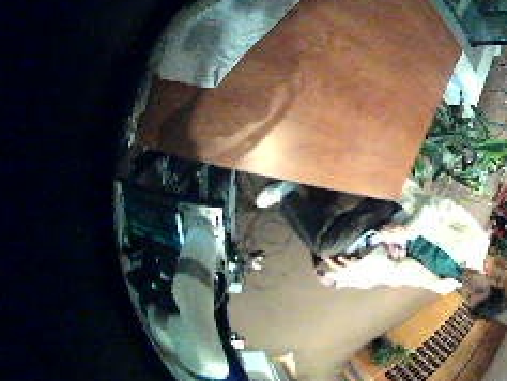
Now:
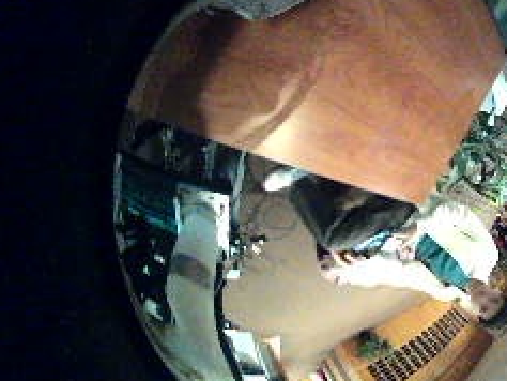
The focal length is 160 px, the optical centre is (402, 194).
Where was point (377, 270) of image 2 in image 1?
[372, 271]
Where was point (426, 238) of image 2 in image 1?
[415, 234]
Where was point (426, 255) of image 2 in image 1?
[417, 251]
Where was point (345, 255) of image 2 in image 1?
[338, 259]
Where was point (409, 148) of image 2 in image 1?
[371, 148]
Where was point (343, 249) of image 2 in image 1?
[335, 253]
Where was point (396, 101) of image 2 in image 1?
[351, 109]
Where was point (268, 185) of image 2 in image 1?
[260, 202]
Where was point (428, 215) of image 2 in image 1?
[414, 211]
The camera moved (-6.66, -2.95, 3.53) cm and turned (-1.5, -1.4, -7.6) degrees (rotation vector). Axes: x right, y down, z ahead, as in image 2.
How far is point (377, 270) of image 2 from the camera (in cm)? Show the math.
In image 1: (372, 271)
Lens distortion: too large to triangulate
Depth by eye ≈ 70.7 cm
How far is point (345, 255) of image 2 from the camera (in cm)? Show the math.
In image 1: (338, 259)
Lens distortion: too large to triangulate
Depth by eye ≈ 63.1 cm
